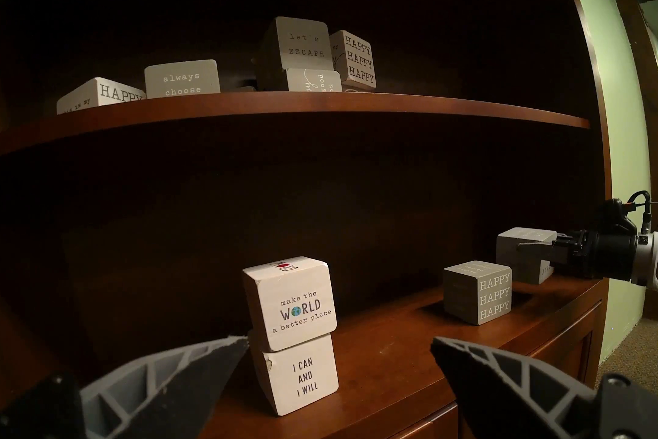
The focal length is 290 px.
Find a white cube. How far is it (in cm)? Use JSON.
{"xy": [288, 291], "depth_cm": 28.8}
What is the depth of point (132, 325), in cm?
43.7
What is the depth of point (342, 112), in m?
0.252
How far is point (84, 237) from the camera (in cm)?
39.0
